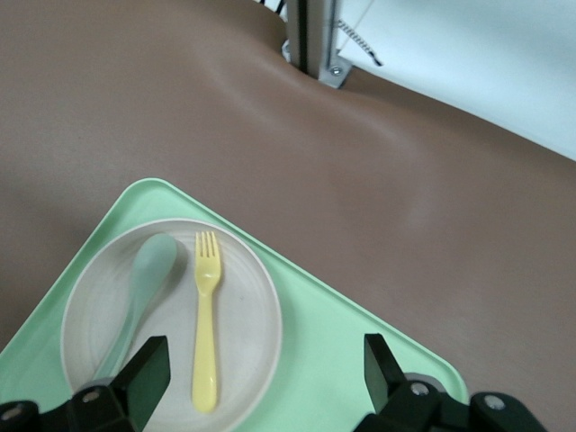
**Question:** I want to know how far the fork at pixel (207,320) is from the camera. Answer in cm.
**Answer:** ~31.9 cm.

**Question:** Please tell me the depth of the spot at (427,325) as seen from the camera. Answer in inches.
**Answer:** ~12.6 in.

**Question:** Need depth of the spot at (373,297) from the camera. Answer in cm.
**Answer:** ~32.9 cm.

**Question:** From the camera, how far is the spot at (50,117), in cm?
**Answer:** ~39.1 cm.

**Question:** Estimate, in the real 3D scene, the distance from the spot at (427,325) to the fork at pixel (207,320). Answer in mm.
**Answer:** ~203 mm.

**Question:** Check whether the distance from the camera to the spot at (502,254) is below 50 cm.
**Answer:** Yes.

